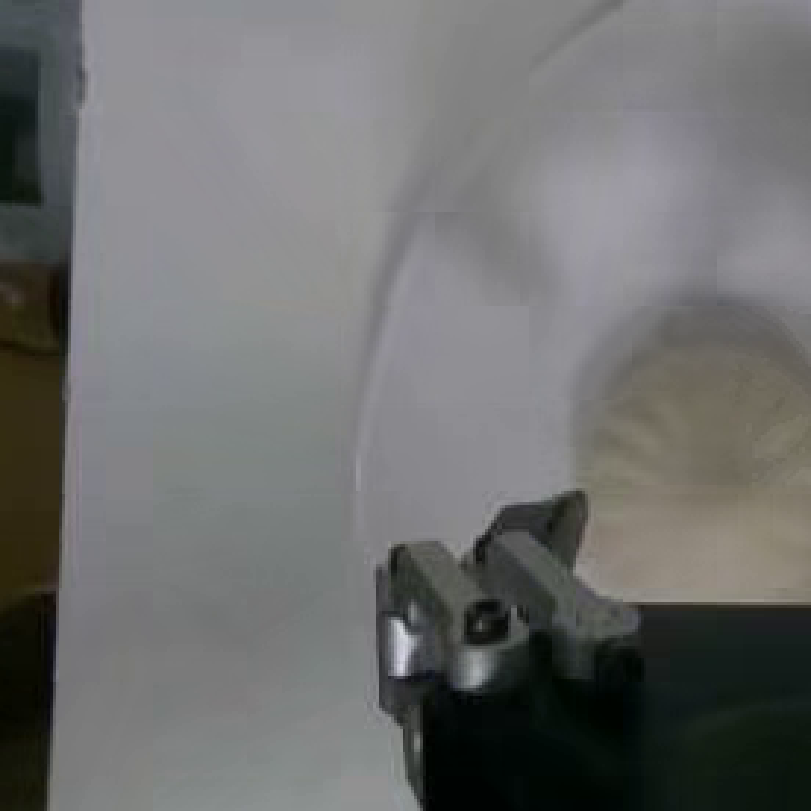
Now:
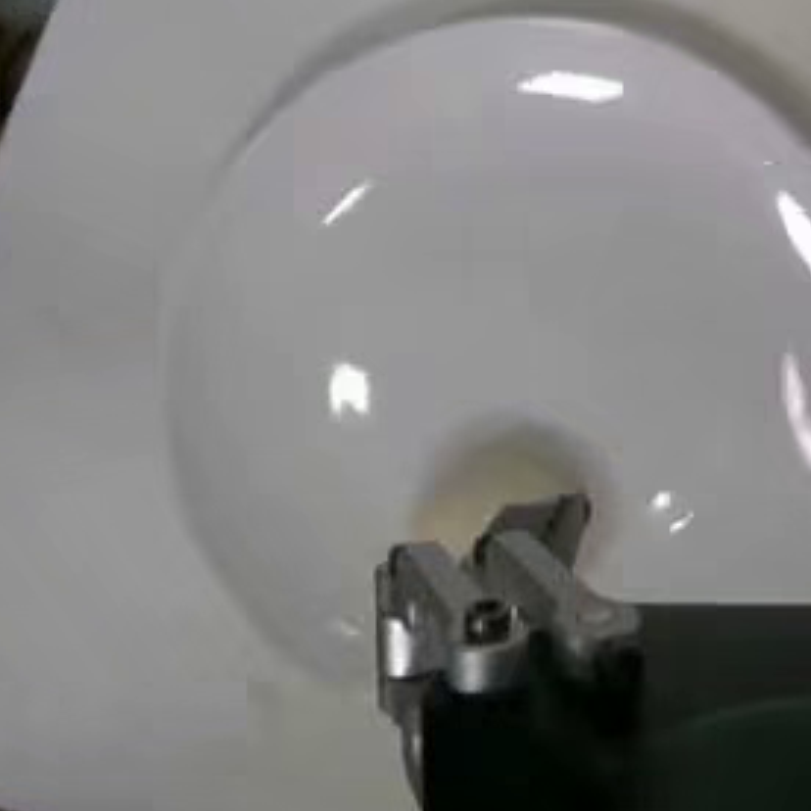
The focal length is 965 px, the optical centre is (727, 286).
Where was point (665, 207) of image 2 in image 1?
out of view
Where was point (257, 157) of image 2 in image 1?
[410, 296]
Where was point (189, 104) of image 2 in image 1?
[294, 258]
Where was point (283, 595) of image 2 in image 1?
out of view
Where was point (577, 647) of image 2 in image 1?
on the gripper
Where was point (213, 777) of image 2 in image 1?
out of view
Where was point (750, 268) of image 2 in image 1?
out of view
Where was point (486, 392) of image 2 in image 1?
out of view
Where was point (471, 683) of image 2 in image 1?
on the gripper
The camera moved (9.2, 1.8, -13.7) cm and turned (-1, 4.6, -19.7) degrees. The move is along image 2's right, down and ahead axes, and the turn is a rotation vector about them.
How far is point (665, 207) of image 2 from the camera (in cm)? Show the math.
Same point in image 1: out of view, so can't triangulate
Depth ≈ 44.1 cm
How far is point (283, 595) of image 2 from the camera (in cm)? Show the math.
Same point in image 1: out of view, so can't triangulate
Depth ≈ 42.7 cm
